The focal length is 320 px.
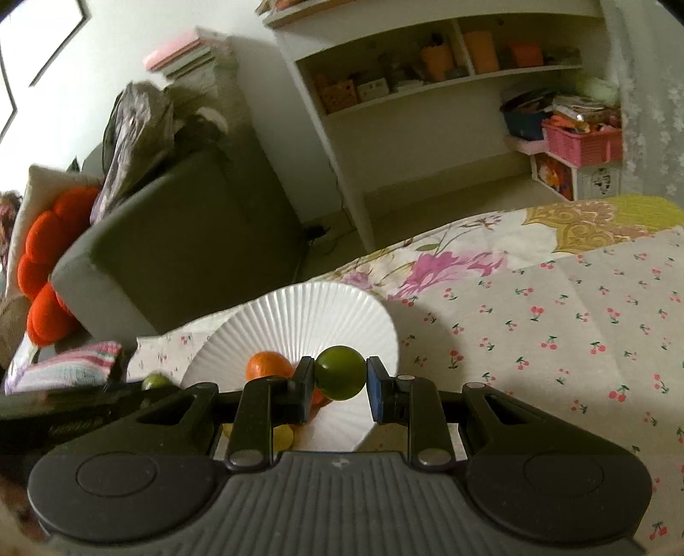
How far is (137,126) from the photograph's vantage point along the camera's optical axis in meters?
0.501

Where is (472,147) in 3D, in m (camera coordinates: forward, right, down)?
(1.058, 0.508, -0.553)

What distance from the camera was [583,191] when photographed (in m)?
0.746

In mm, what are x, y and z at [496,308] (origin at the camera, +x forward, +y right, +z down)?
(264, 143, 16)

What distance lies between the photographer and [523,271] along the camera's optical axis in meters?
0.282

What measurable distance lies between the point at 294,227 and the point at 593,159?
1.023 m

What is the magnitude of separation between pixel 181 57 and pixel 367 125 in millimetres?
674

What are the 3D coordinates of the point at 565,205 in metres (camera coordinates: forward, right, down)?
(0.315, 0.284, -0.108)

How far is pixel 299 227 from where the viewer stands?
113.9cm

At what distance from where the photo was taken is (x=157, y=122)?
51.8 centimetres

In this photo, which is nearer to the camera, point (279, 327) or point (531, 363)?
point (531, 363)

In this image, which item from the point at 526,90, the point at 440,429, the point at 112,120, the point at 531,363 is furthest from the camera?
the point at 526,90

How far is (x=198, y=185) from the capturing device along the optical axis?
58.2cm

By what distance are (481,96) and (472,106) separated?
2.24 inches

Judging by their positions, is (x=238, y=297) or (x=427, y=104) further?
(x=427, y=104)

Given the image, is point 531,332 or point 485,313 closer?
point 531,332

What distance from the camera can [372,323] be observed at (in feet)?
0.823

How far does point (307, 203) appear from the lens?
1.168 m

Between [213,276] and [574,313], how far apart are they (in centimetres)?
57.8

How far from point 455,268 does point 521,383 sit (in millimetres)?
154

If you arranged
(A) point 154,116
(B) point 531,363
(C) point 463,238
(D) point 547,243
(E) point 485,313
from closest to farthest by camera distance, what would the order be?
1. (B) point 531,363
2. (E) point 485,313
3. (D) point 547,243
4. (C) point 463,238
5. (A) point 154,116

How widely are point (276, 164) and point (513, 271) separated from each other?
3.251 feet

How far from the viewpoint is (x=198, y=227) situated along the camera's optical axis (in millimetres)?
564
